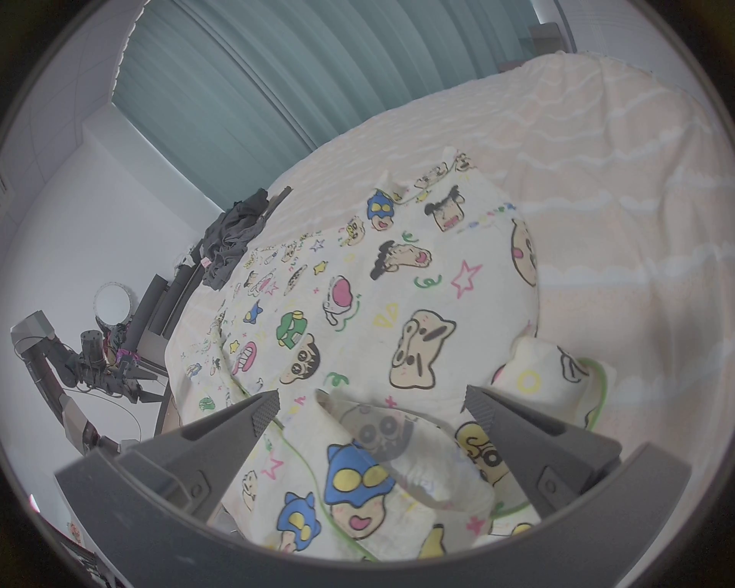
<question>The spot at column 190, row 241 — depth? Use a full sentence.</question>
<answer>The range from the camera to the spot at column 190, row 241 is 72.3 inches.</answer>
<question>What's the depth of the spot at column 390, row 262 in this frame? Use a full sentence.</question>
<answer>The distance from the camera to the spot at column 390, row 262 is 7.3 inches.</answer>
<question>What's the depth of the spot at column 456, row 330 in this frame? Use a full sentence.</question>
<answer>In this image, the depth of the spot at column 456, row 330 is roughly 4.1 inches.</answer>
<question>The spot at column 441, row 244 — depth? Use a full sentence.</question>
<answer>The distance from the camera to the spot at column 441, row 244 is 6.3 inches.</answer>
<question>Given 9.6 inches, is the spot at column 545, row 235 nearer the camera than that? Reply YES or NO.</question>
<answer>YES</answer>
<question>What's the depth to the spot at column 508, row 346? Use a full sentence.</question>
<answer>The distance between the camera and the spot at column 508, row 346 comes out to 3.3 inches.</answer>
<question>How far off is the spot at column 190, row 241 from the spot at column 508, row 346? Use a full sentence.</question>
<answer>Taking depth into account, the spot at column 508, row 346 and the spot at column 190, row 241 are 112.9 inches apart.</answer>
